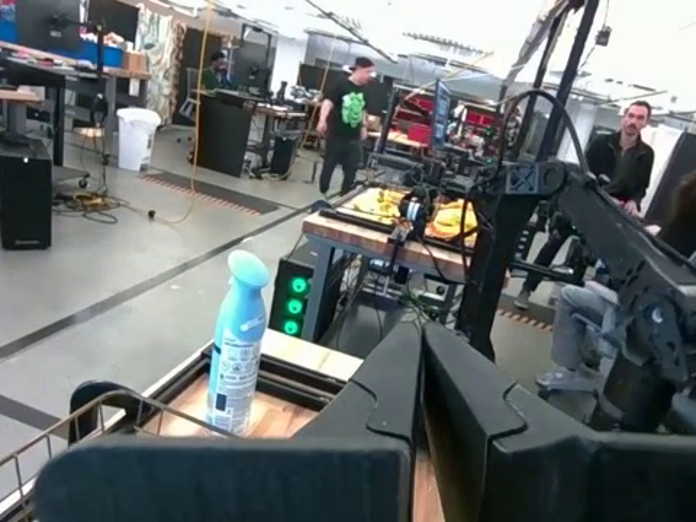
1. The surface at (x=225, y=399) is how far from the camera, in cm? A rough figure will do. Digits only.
61
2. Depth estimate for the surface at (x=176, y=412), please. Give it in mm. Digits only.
614
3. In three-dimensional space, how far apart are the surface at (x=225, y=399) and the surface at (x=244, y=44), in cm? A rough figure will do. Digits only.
542
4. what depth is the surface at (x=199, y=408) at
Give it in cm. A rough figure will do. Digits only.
67
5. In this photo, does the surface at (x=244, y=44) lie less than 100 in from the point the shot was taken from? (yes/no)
No.
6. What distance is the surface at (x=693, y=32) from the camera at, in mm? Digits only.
4076
